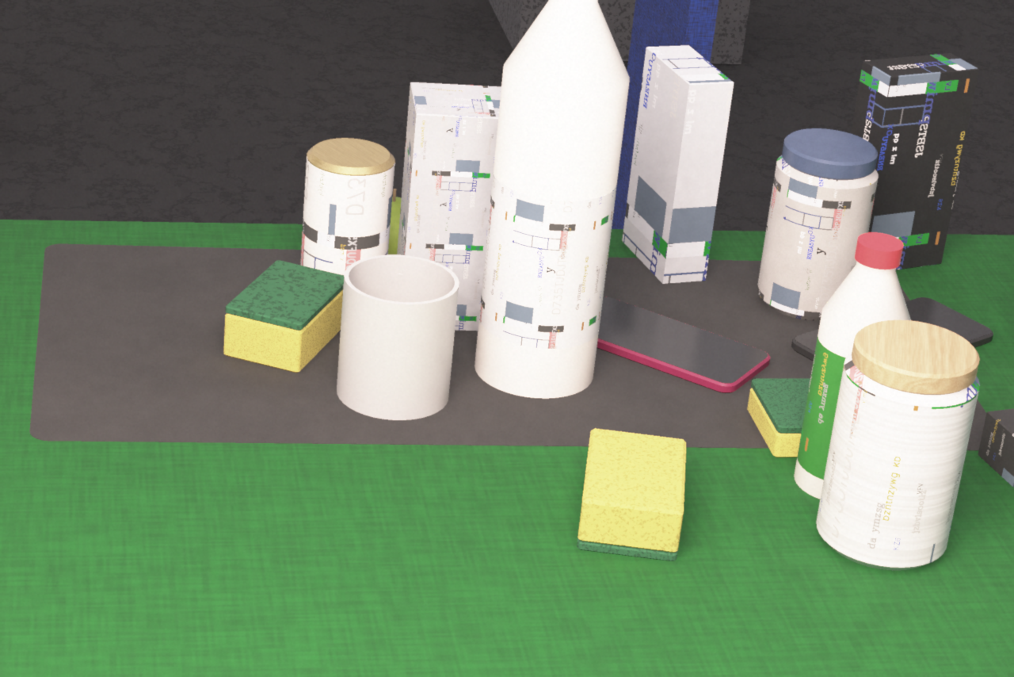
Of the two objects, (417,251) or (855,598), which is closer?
(855,598)

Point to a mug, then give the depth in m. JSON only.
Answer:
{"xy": [397, 337], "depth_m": 1.582}

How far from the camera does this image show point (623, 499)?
1468 millimetres

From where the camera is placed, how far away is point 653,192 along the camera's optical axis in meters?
1.858

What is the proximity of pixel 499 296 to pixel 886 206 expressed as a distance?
0.409 m

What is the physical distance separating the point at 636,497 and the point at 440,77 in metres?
2.909

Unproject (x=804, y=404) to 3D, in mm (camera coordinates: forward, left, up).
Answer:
(1633, -211, -47)

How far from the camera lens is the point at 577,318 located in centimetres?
164.0

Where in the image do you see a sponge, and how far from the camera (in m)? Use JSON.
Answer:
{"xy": [633, 495], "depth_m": 1.474}

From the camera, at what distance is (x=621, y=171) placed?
3330mm

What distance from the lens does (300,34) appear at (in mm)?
4454

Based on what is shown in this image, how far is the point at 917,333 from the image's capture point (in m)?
1.479

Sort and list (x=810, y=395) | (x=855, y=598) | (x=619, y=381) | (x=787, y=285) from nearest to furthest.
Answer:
(x=855, y=598) → (x=810, y=395) → (x=619, y=381) → (x=787, y=285)

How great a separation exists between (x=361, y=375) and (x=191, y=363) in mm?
138

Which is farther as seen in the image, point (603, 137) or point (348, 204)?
point (348, 204)

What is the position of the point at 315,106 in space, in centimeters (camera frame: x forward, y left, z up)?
(411.7, 34.2, 41.4)

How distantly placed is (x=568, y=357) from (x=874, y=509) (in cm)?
28.1

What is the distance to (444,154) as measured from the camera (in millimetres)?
1679

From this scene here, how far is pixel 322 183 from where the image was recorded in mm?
1704
